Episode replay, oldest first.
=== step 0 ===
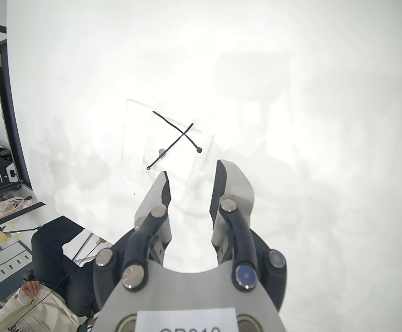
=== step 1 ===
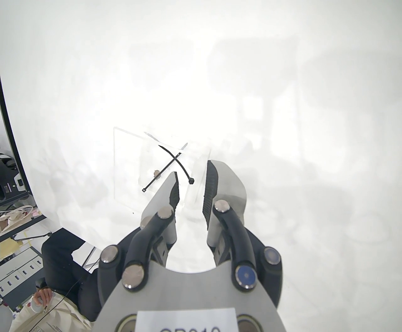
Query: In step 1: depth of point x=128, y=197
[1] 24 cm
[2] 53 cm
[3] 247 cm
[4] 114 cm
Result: [1]
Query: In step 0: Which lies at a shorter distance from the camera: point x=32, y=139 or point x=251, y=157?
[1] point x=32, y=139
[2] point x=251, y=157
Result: [2]
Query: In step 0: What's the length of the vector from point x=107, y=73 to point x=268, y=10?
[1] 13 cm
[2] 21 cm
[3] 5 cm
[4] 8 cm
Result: [2]
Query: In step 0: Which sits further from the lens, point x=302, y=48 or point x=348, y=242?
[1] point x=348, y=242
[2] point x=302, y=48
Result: [1]
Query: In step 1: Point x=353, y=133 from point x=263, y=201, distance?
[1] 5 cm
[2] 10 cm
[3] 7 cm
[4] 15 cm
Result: [2]
